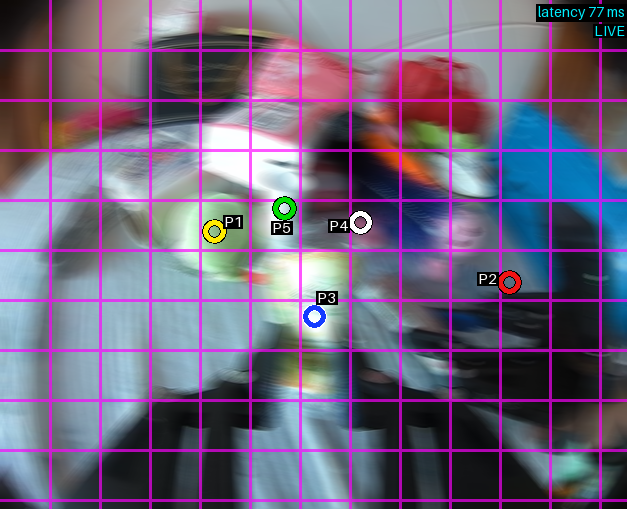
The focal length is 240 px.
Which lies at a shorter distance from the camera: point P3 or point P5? Point P3
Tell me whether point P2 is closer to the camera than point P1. No
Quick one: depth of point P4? About 255 millimetres
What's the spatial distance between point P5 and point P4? About 123 millimetres
